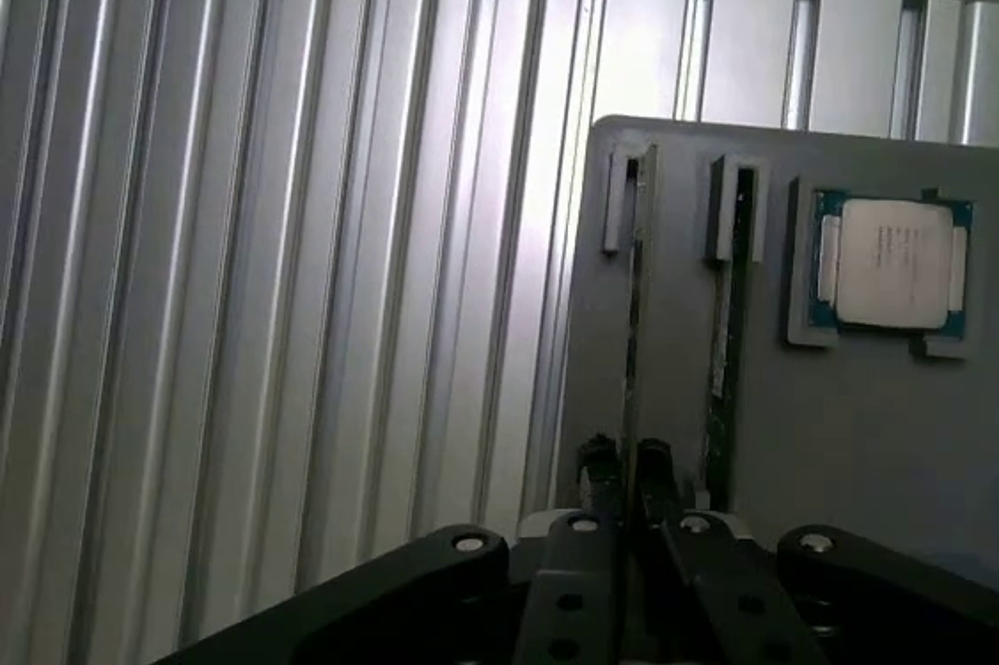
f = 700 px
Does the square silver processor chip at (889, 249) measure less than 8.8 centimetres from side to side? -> Yes
